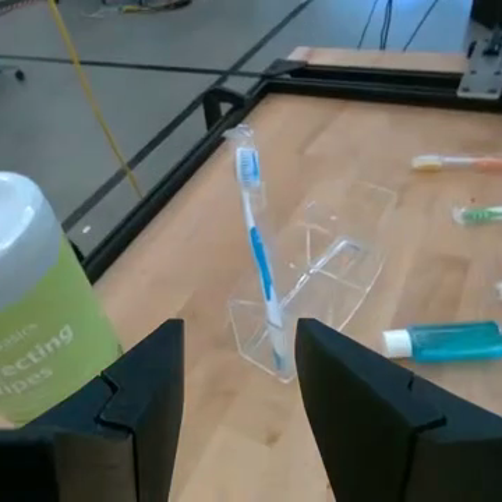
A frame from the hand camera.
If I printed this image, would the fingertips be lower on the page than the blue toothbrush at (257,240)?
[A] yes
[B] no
A
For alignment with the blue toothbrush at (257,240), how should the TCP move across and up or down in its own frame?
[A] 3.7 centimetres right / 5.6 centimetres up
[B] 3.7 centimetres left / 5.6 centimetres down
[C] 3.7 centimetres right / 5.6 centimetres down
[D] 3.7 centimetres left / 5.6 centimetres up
C
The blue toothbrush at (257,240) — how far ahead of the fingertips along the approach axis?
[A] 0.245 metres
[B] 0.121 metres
A
